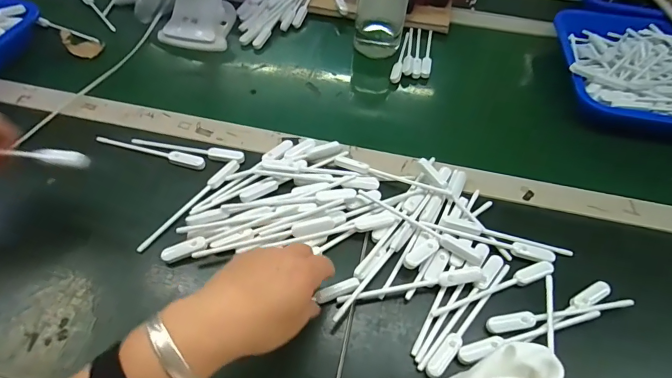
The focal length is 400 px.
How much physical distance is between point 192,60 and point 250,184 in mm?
357

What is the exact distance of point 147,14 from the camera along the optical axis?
2.192ft

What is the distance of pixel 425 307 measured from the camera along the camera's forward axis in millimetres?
386

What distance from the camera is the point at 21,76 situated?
602mm

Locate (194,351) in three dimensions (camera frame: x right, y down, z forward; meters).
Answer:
(-0.089, 0.102, 0.252)

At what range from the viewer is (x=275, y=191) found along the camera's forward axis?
0.464 m

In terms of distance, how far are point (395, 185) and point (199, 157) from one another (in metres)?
0.238

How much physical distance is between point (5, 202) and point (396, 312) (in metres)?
0.438

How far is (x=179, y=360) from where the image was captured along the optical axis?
0.814 feet

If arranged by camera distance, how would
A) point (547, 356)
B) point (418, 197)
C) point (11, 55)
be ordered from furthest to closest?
point (11, 55), point (418, 197), point (547, 356)

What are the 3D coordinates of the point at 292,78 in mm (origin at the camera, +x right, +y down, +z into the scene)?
(-65, -165, 598)

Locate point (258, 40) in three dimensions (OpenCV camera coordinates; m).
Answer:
(-0.126, -0.240, 0.649)

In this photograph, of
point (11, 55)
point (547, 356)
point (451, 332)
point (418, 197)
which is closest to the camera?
point (547, 356)

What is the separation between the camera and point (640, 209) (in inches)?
18.61

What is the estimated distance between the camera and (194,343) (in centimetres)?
25.1

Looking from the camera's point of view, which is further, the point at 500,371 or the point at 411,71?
the point at 411,71

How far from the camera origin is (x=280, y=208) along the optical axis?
428 mm

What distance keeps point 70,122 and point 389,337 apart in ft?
1.563

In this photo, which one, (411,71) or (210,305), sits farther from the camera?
(411,71)

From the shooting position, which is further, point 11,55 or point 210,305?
point 11,55

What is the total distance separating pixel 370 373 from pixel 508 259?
18.9 cm

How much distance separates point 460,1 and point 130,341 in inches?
29.34

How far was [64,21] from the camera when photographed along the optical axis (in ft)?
2.189
